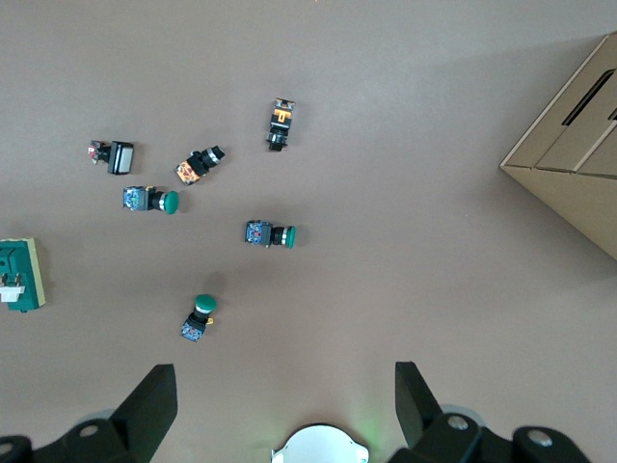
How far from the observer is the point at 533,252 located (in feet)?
2.088

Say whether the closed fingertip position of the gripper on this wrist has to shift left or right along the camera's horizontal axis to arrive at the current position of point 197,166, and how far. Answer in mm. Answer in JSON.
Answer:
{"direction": "left", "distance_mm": 165}

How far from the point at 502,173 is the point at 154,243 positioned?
58.9 cm

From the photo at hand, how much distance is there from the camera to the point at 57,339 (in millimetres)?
674

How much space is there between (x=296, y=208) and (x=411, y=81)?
267 millimetres

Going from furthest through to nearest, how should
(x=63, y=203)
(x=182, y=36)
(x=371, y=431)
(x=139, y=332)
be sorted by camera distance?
(x=371, y=431)
(x=139, y=332)
(x=63, y=203)
(x=182, y=36)

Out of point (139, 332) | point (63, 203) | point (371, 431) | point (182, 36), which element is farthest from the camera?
point (371, 431)

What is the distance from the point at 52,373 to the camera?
0.691m

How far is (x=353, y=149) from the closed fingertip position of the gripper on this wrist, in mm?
479

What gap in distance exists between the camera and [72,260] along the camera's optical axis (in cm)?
63.8

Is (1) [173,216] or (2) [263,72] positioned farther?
(1) [173,216]

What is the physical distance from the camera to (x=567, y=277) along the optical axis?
647mm

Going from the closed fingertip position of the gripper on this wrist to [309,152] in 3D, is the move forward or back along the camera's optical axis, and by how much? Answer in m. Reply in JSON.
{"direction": "forward", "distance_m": 0.432}

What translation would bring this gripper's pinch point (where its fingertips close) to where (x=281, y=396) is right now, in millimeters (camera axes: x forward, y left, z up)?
(540, 45, -250)

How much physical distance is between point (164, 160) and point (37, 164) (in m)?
0.208

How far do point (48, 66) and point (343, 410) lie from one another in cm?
76.8

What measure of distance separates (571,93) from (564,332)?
1.362ft

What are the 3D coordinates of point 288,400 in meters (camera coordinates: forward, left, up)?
(0.706, 0.042, -0.318)

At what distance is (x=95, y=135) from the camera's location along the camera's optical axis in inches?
23.17

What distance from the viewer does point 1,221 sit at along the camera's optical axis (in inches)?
24.45

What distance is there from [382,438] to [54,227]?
71.3cm

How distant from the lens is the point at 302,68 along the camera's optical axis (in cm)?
56.6

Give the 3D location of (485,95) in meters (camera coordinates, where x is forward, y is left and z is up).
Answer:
(0.575, -0.271, 0.213)

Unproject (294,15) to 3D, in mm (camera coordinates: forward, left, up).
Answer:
(549, 24, 322)

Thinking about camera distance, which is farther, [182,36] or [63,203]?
[63,203]

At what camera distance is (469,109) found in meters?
0.580

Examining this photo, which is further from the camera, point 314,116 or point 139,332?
point 139,332
